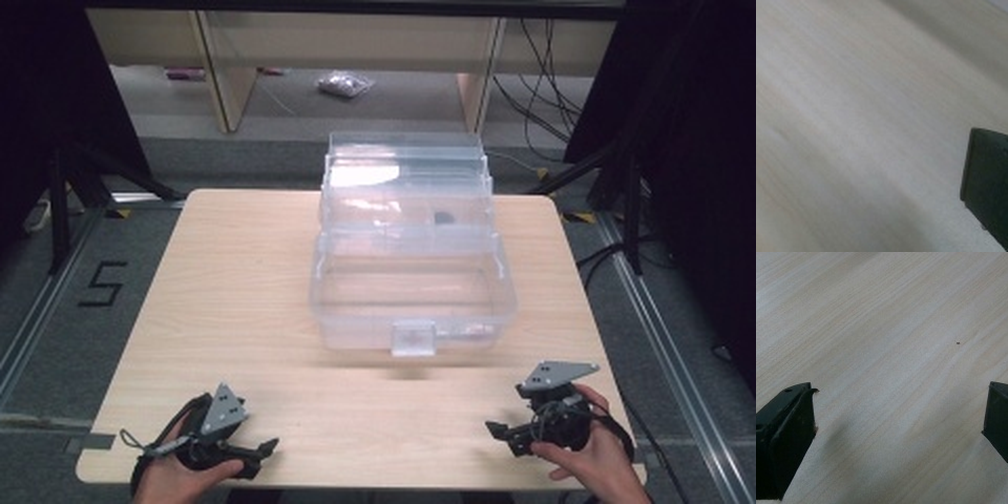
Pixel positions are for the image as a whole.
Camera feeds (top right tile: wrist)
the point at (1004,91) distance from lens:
166 mm
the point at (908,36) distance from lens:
170 mm
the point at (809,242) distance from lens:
128 mm
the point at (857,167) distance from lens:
142 mm
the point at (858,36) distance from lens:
167 mm
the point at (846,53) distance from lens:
162 mm
